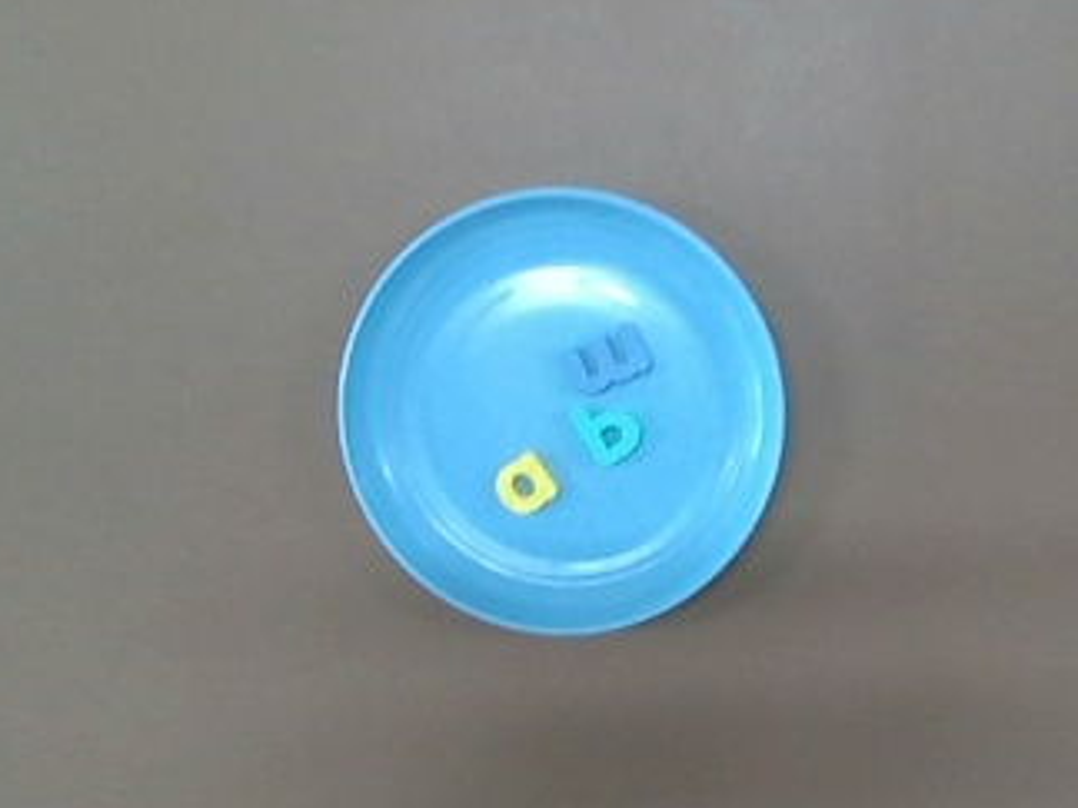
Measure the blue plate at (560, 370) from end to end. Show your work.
True size ≈ 19.6 cm
Endpoints: (562, 191), (562, 633)
Size in pixels = 633 − 191 = 442 px
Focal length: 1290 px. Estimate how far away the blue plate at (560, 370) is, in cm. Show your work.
Distance = focal length × true size / size in pixels = 1290 × 19.6 / 442 = 57.2 cm
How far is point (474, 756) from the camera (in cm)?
61.8
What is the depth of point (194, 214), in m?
0.59
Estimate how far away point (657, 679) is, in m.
0.61
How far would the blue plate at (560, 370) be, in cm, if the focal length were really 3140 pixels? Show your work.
Distance = focal length × true size / size in pixels = 3140 × 19.6 / 442 = 139.2 cm
